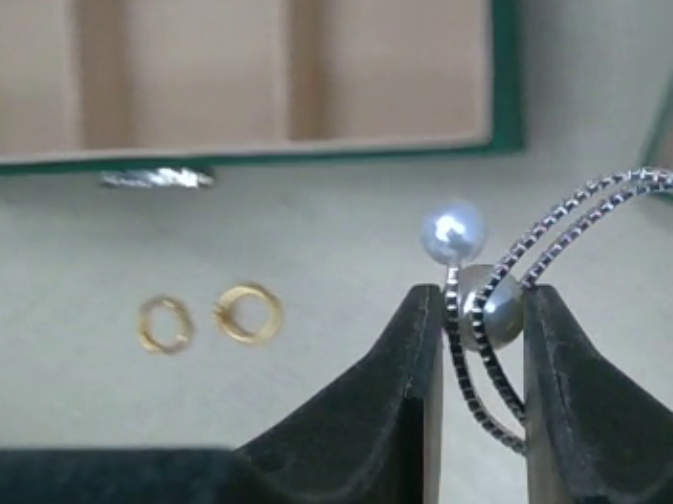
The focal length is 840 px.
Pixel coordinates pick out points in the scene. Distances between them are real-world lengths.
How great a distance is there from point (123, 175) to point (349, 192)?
0.260 ft

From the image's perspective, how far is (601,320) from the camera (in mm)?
291

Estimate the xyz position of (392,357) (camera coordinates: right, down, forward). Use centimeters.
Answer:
(0.7, 1.3, 10.7)

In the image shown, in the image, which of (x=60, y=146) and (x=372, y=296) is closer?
(x=372, y=296)

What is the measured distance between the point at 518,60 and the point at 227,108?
0.367 feet

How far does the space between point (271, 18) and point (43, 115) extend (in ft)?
0.333

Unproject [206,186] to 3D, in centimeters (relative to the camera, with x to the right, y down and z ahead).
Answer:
(-4.9, -2.5, 33.5)

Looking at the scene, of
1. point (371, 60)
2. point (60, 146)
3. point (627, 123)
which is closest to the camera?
point (627, 123)

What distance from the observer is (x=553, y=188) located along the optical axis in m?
0.292

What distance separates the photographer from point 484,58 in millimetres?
234

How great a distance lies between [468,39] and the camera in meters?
0.290

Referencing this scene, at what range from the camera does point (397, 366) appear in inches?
4.06

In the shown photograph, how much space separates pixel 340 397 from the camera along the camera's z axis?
0.314ft

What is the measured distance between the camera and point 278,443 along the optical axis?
0.082 metres

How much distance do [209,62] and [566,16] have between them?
0.439ft

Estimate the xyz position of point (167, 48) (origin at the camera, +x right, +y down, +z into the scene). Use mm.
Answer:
(-62, -77, 329)

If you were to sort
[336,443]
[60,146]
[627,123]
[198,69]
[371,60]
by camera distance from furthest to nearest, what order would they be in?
[60,146]
[198,69]
[371,60]
[627,123]
[336,443]

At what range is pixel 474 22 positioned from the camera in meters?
0.289

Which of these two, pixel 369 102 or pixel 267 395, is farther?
pixel 267 395

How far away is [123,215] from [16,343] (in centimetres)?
7.3

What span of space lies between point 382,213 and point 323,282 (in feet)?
0.116

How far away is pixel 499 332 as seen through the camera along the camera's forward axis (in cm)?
13.8

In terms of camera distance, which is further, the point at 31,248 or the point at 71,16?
the point at 31,248
